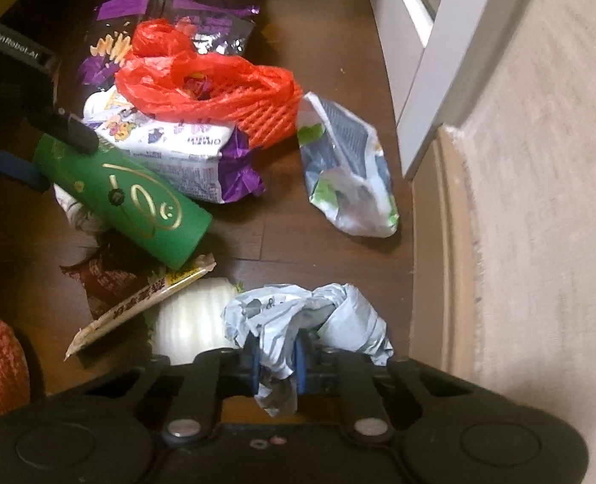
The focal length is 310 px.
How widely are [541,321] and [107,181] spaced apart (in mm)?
252

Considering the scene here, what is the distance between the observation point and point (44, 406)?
4.6 centimetres

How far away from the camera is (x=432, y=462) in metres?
0.042

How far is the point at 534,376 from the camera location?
10.2cm

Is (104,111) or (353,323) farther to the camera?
(104,111)

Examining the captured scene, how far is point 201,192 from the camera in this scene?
23.9 centimetres

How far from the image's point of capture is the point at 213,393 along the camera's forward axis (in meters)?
0.066

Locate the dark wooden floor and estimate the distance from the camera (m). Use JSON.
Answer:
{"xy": [319, 254], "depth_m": 0.271}

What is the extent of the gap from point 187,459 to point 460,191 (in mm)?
203

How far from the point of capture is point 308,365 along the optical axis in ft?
0.304

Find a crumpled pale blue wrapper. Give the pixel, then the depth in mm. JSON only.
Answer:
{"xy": [306, 318], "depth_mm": 123}

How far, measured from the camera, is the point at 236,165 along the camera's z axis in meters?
0.236

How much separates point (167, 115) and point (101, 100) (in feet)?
0.310

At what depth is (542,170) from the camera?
10.6 centimetres

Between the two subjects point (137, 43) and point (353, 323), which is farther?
point (137, 43)

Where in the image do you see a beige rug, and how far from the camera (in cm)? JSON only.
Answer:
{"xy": [542, 227], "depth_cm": 10.9}

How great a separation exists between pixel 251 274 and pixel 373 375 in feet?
0.630

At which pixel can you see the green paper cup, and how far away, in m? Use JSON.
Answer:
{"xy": [124, 194], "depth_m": 0.181}

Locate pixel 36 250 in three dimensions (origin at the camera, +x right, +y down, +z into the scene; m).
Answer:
(-0.286, 0.005, 0.260)

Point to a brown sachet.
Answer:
[115, 284]

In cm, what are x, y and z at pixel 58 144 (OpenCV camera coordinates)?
(-16.0, -7.0, 16.0)

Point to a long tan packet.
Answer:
(142, 308)

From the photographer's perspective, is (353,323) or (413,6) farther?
(413,6)
